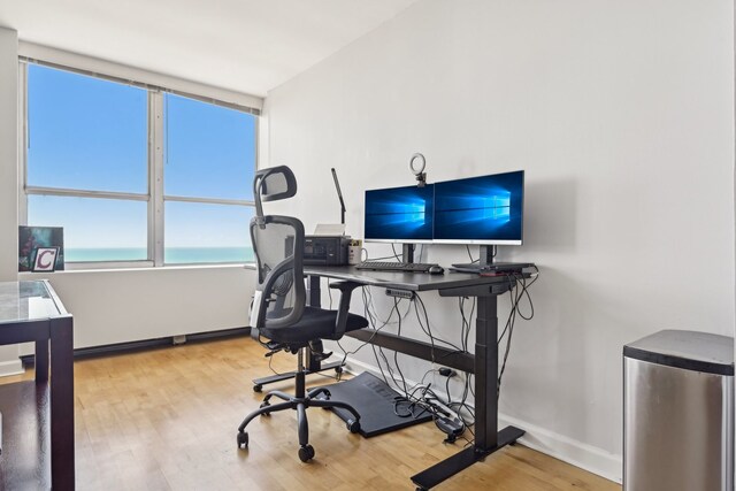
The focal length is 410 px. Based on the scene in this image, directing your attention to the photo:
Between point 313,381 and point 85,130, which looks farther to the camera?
point 85,130

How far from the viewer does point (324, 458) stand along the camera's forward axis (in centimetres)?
195

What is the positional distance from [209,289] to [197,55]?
2085mm

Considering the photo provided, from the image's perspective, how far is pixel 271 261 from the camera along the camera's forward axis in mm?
2080

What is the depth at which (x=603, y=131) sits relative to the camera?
1821mm

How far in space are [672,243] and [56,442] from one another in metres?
2.11

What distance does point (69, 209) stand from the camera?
3566mm

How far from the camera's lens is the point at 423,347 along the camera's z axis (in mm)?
2385

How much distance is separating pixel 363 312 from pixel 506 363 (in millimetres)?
1225

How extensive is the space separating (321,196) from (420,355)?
68.1 inches

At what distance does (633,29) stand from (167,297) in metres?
3.82

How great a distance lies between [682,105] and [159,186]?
13.0 ft

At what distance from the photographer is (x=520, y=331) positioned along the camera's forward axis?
84.1 inches

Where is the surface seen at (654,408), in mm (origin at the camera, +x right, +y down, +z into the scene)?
(880, 501, 1272)

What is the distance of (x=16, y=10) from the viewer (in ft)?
9.26

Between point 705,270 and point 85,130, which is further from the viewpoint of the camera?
point 85,130

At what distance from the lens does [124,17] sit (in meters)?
2.93

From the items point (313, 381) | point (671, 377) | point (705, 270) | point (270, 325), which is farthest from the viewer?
point (313, 381)

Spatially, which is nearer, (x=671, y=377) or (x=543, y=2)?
(x=671, y=377)

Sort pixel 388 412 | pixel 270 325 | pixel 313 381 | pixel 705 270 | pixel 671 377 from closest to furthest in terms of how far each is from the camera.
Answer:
pixel 671 377 → pixel 705 270 → pixel 270 325 → pixel 388 412 → pixel 313 381

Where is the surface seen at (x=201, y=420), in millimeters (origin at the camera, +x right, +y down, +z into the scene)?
(-933, 981, 2328)

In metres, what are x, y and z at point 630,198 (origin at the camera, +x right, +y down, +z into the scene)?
(1.10, -0.20, 1.74)

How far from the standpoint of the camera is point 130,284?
3.60 m
